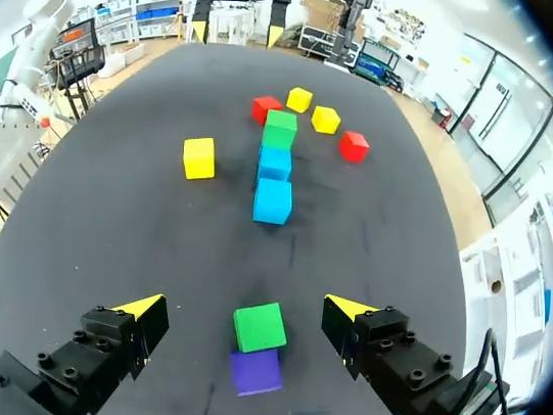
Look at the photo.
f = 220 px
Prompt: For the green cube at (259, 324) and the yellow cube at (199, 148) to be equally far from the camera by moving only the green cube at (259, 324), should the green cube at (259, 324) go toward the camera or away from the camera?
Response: away from the camera

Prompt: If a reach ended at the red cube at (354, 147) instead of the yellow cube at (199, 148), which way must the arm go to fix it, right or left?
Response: left

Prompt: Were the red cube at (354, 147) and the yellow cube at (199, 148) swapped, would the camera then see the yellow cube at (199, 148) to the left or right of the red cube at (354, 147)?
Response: right

